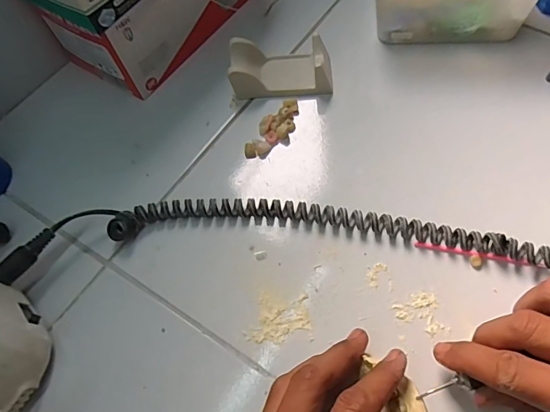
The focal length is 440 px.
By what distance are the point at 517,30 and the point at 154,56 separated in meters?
0.337

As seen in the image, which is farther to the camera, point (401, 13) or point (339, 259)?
point (401, 13)

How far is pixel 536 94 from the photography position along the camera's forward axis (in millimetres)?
375

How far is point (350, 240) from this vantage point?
33.8 centimetres

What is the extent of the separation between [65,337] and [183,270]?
1.219 ft

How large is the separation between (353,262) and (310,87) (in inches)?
6.78

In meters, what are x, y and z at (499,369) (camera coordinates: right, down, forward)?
(0.125, 0.091, 0.235)

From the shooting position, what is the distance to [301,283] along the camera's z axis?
1.074 ft

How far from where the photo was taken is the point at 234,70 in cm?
39.0

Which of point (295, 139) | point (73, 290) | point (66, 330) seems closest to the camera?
point (73, 290)

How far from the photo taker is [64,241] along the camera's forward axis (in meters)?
0.369

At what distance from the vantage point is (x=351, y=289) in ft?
1.049

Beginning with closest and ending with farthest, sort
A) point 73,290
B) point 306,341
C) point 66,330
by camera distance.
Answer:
point 306,341 < point 73,290 < point 66,330

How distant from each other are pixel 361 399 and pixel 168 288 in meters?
0.171

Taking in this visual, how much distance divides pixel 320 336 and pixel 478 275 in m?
0.124

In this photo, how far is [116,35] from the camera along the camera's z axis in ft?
1.199

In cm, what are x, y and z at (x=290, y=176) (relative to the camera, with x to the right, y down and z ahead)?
(1.3, -2.5, 36.8)

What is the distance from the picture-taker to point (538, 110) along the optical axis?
369 mm

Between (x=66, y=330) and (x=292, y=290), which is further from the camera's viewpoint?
(x=66, y=330)

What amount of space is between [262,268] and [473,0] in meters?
0.294

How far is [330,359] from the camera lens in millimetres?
257

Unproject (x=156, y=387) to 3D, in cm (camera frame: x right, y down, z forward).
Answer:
(-18.2, 28.1, 70.5)

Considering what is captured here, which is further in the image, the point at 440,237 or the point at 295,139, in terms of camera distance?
the point at 295,139
